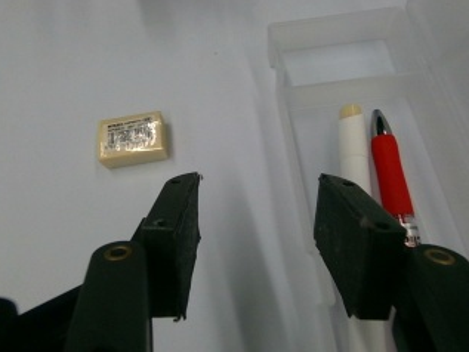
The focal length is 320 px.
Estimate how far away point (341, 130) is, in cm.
15.5
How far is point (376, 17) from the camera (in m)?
0.174
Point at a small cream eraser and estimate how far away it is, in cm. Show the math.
Location: (132, 136)
Edges: (97, 146), (164, 134)
Apparent span = sqrt((164 - 97)**2 + (146 - 134)**2) = 68 px
True span ~ 3.3 cm
Depth = focal length * true span / apparent span = 320 * 3.3 / 68 = 15.5 cm
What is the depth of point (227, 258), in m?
0.145
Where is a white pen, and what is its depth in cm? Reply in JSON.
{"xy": [355, 148], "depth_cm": 14.9}
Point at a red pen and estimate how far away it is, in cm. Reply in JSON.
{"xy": [389, 167], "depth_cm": 14.4}
